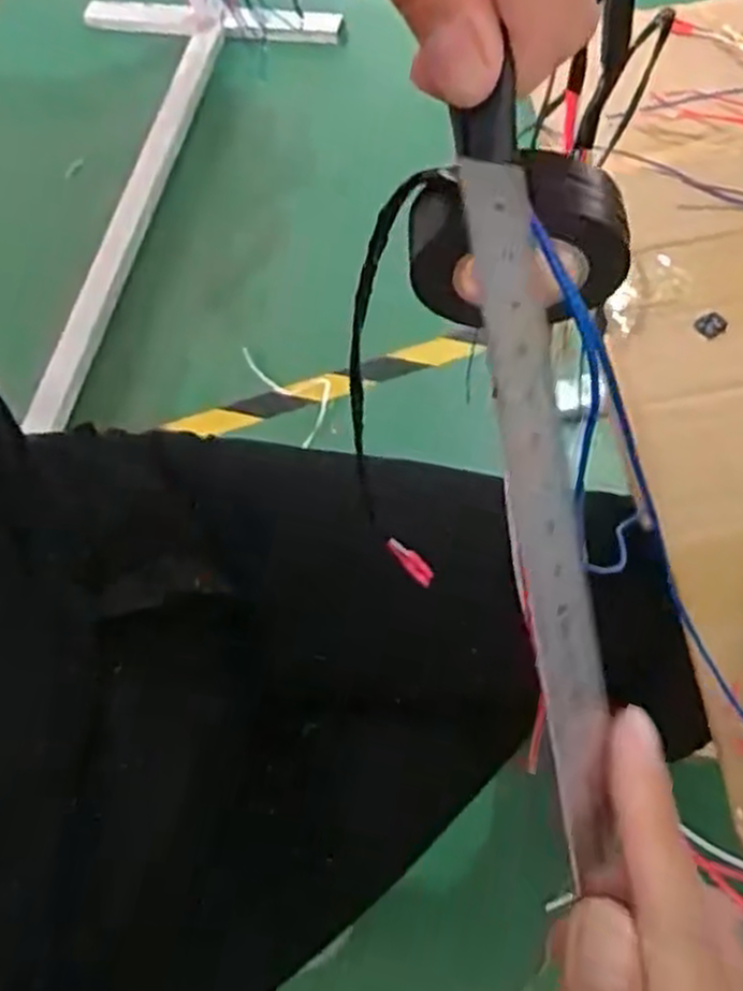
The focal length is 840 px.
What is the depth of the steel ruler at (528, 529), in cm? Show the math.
Endpoints: (487, 160), (602, 890)
Real span ~ 16.7 cm
Apparent span = sqrt((602 - 487)**2 + (890 - 160)**2) = 739 px
Distance from the camera = focal length * real span / apparent span = 840 * 16.7 / 739 = 19.0 cm
